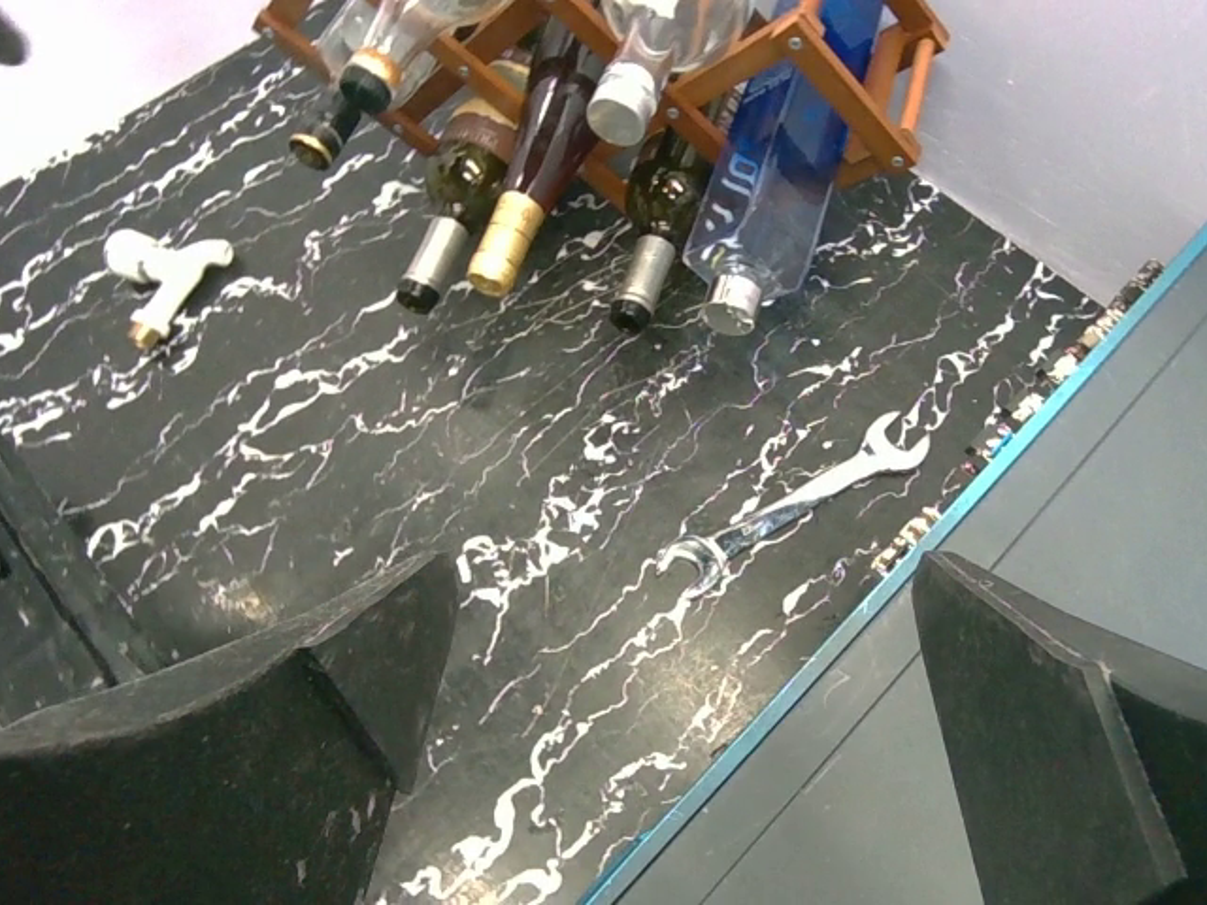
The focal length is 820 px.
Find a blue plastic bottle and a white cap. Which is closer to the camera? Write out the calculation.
Blue plastic bottle: at (757, 225), depth ≈ 49.2 cm
White cap: at (625, 102), depth ≈ 43.4 cm
Comparison: 43.4 < 49.2
Closer to the camera: white cap
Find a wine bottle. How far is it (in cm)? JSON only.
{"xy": [557, 140], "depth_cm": 53.8}
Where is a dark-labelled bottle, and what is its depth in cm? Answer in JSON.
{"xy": [468, 161], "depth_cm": 60.2}
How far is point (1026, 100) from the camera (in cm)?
60.9
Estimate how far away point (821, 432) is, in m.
0.624
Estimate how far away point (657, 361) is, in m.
0.650
